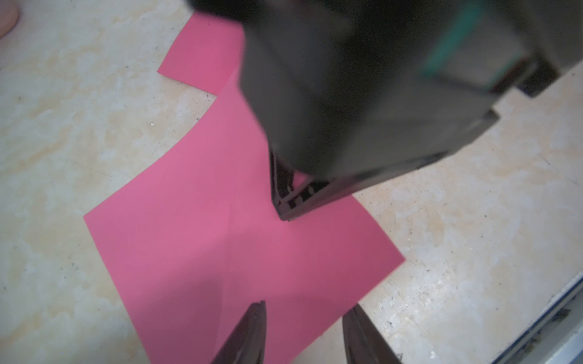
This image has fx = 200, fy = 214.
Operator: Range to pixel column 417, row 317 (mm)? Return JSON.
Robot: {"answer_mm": 139}
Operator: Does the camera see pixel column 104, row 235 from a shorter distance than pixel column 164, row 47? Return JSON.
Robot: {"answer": true}
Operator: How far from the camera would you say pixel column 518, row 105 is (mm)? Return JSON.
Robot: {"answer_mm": 180}
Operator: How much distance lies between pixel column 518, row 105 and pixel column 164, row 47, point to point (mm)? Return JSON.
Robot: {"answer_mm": 340}
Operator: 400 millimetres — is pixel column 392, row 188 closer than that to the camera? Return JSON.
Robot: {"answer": true}
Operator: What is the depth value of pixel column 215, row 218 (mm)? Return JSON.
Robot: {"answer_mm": 160}
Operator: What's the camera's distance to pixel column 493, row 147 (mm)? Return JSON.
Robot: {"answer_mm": 170}
